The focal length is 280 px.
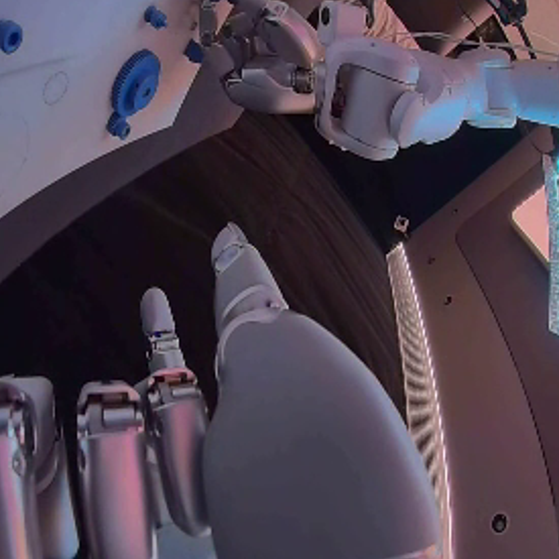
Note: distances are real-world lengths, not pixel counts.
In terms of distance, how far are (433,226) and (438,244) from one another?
33.9cm

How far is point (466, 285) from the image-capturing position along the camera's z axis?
1966 mm

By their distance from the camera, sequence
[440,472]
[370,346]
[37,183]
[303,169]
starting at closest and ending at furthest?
[37,183], [440,472], [370,346], [303,169]

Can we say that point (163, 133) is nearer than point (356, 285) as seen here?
Yes

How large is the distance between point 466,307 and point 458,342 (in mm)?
267

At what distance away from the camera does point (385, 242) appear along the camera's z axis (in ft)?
10.362

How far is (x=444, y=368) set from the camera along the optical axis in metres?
1.654

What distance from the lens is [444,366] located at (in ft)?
5.449

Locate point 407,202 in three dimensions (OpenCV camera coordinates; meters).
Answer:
(1.458, -0.741, 3.014)

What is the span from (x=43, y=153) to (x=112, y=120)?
0.086 metres

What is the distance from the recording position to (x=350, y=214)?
2.814 m

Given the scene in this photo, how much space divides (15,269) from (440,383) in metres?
2.005

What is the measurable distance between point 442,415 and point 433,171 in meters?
2.268

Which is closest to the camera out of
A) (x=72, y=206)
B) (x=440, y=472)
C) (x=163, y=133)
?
(x=72, y=206)

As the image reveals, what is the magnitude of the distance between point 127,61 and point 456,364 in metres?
1.985

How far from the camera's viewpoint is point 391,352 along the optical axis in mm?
1953

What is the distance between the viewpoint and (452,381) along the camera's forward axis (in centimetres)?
154.5

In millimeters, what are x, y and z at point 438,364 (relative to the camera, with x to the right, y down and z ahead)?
(1105, 411, 1710)

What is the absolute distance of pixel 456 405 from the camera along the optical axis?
1413mm

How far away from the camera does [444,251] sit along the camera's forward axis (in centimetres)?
245.8

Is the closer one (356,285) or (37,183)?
(37,183)

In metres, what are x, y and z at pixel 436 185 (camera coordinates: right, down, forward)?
(1.776, -0.903, 2.903)

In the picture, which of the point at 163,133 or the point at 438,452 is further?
the point at 438,452
